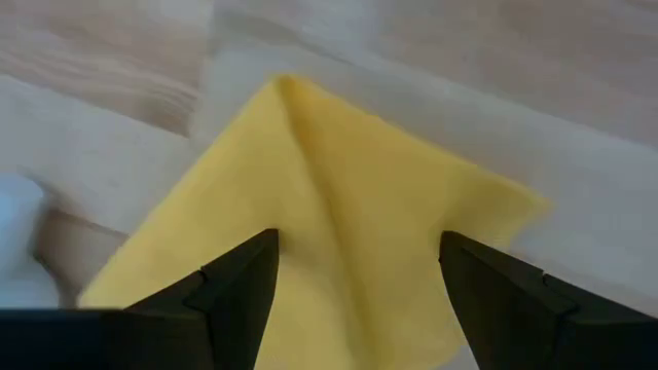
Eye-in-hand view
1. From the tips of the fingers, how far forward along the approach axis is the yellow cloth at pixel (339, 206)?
0.6 cm
